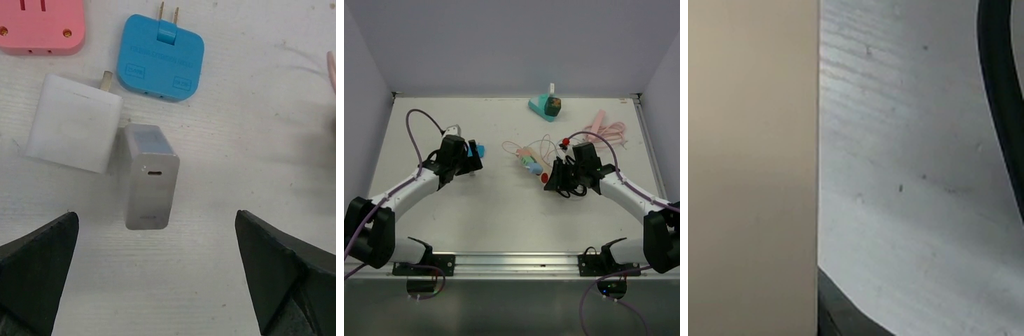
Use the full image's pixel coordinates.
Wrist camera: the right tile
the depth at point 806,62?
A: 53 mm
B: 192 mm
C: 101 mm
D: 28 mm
C: 101 mm
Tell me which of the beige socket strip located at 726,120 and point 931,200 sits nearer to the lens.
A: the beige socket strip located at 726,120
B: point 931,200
A: the beige socket strip located at 726,120
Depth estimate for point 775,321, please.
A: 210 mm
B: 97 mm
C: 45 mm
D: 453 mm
B: 97 mm
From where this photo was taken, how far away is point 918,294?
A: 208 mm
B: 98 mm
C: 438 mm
A: 208 mm
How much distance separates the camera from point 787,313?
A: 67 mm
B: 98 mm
B: 98 mm
